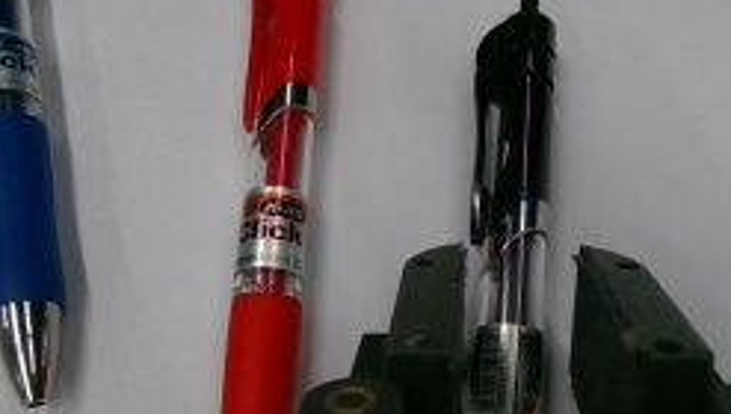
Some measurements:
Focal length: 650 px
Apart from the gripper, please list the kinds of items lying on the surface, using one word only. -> Pens
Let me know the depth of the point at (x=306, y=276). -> 12.0 centimetres
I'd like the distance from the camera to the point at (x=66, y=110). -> 14.2 centimetres
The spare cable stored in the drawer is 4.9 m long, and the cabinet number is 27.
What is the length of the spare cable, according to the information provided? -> The spare cable is 4.9 m long.
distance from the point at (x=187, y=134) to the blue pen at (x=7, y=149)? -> 3.1 centimetres
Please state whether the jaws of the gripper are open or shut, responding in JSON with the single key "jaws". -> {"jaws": "open"}
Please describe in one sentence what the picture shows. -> The picture shows a blue pen, a red pen and a black pen on a pale surface, with the dark jaws of a gripper on either side of the black pen.
